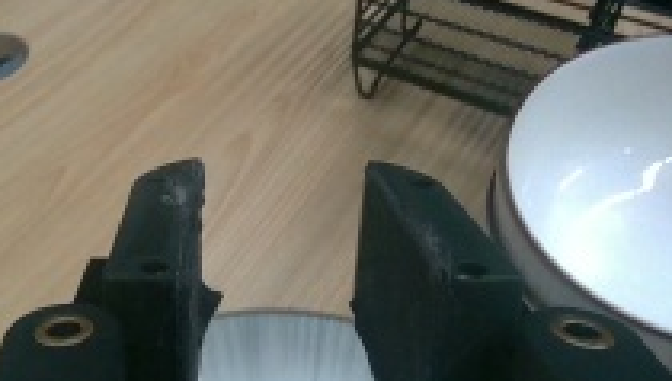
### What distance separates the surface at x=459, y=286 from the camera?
7.7 centimetres

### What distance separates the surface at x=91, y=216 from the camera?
30.5 centimetres

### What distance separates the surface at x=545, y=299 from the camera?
21.1 centimetres

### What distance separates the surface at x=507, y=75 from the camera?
38.8 centimetres

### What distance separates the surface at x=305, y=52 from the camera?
39.7 centimetres

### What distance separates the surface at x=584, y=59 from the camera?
24.6 centimetres

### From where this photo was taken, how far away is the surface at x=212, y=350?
22.9 centimetres

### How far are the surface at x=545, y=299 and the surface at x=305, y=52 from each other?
22.9 centimetres

